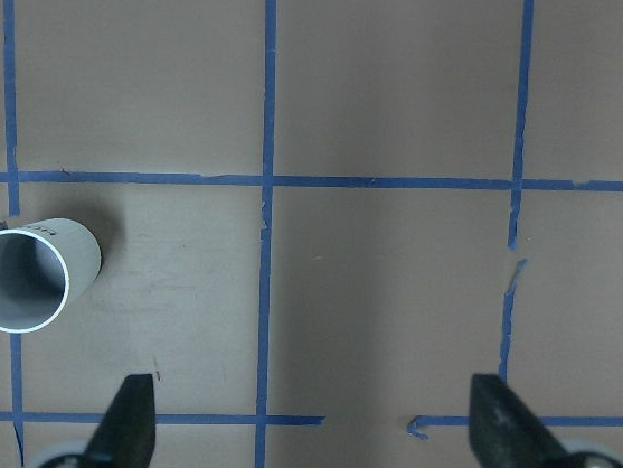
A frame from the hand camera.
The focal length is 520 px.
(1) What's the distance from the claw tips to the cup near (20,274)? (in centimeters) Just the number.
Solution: 40.0
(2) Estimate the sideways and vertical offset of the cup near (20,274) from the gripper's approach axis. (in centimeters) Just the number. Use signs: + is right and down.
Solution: (-24.3, 4.6)
